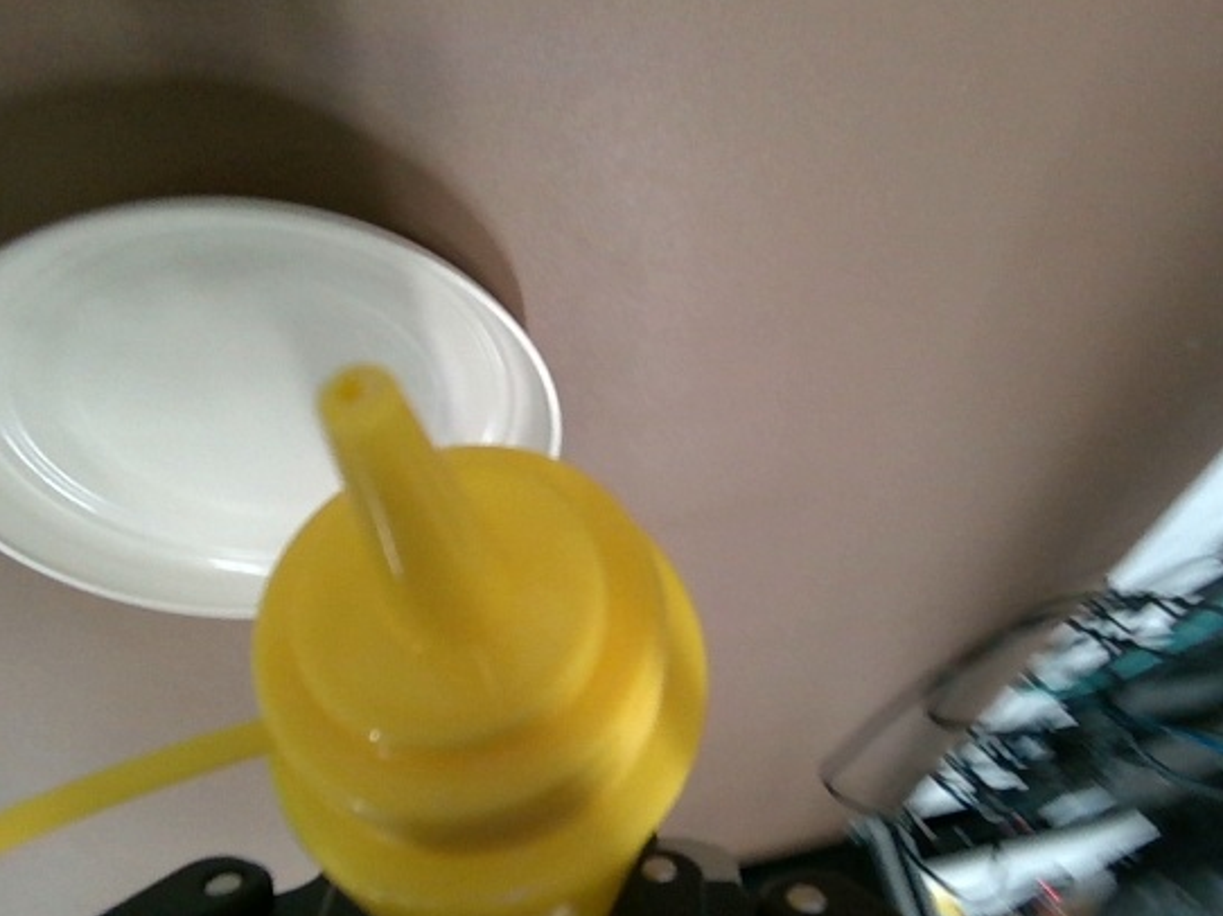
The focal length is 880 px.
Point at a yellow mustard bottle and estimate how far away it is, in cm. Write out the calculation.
Location: (484, 664)
Edges: (363, 906), (557, 464)
Apparent size = √((557 − 363)² + (906 − 464)²) = 483 px
Real size ≈ 4.8 cm
Distance = focal length × real size ÷ apparent size = 880 × 4.8 ÷ 483 = 8.7 cm
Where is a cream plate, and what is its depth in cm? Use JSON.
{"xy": [107, 382], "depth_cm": 27.9}
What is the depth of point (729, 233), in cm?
29.5
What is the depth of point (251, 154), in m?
0.23
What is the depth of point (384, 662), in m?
0.08
